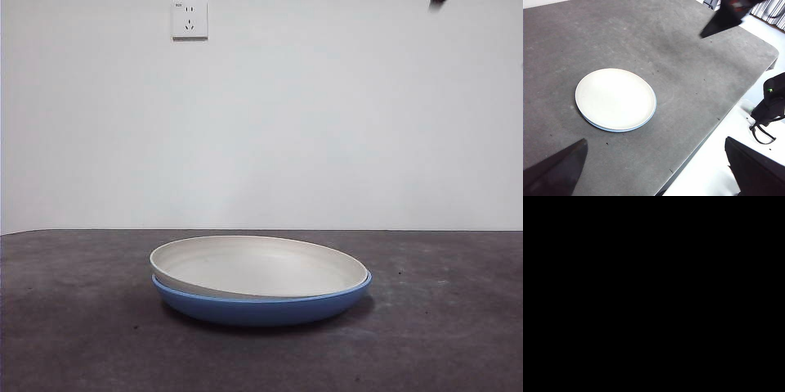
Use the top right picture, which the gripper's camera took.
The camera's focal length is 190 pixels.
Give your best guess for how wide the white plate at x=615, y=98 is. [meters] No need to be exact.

0.21 m

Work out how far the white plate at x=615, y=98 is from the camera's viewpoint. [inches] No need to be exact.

20 in or so.

